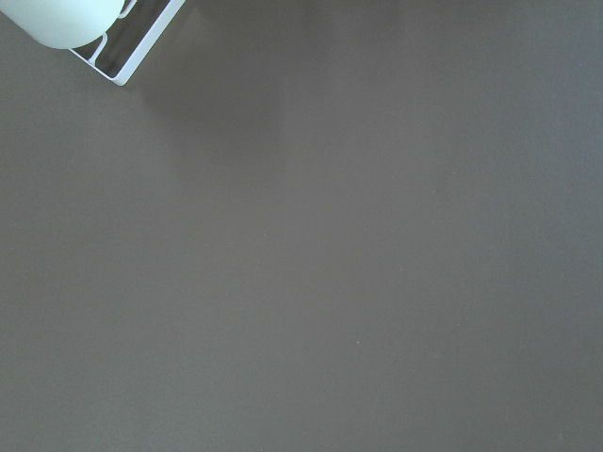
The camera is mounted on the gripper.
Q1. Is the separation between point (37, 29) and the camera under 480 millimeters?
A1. yes

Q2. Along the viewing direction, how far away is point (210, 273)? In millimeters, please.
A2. about 344 millimeters

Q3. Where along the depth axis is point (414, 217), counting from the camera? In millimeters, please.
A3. about 333 millimeters

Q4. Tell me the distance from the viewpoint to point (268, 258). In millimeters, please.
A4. about 341 millimeters

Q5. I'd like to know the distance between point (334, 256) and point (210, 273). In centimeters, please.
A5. about 9.8 centimeters

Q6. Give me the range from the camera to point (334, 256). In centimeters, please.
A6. about 33.7 centimeters

